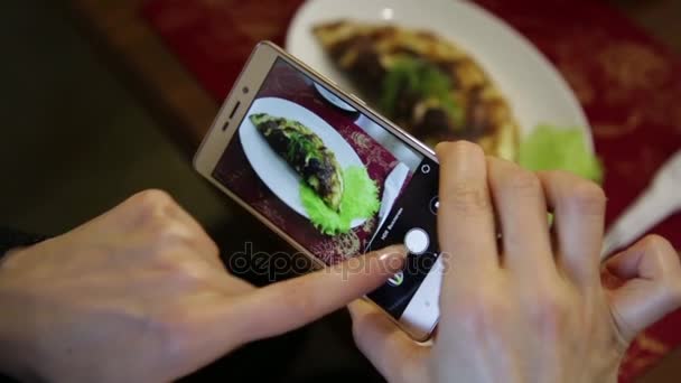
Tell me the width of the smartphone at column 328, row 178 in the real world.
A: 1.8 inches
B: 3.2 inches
B: 3.2 inches
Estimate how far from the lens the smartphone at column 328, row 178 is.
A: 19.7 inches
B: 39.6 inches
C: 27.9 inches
A: 19.7 inches
